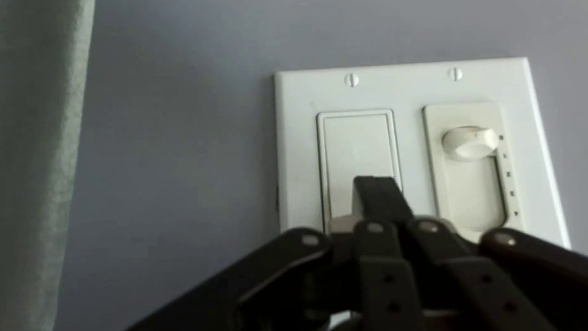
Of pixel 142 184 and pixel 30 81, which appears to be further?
pixel 142 184

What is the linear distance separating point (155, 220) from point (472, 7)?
0.174 metres

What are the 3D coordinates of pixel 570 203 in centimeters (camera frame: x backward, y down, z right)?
(-19.1, 1.6, 11.4)

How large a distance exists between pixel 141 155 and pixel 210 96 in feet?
0.129

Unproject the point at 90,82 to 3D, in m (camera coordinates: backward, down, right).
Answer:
(-0.207, -0.037, -0.092)

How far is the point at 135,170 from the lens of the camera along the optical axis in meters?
0.197

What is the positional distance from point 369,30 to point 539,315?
0.157 metres

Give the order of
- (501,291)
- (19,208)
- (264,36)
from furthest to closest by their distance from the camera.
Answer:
(264,36)
(19,208)
(501,291)

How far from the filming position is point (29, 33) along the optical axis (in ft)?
0.535

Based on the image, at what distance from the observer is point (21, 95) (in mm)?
156

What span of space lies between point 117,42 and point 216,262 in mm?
112

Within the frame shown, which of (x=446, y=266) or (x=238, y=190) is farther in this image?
(x=238, y=190)

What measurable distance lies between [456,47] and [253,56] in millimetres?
93

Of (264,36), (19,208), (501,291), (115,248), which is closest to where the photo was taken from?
(501,291)

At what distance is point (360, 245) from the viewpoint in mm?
118

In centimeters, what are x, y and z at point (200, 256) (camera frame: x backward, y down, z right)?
(-18.7, 3.6, -3.8)

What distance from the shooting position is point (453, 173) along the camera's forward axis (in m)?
0.188

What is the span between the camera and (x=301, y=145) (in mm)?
194

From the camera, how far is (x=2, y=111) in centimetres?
15.5

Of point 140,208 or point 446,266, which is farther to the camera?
point 140,208

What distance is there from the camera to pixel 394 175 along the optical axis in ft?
0.618

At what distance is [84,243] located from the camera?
0.188 metres

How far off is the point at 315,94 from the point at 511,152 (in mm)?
84
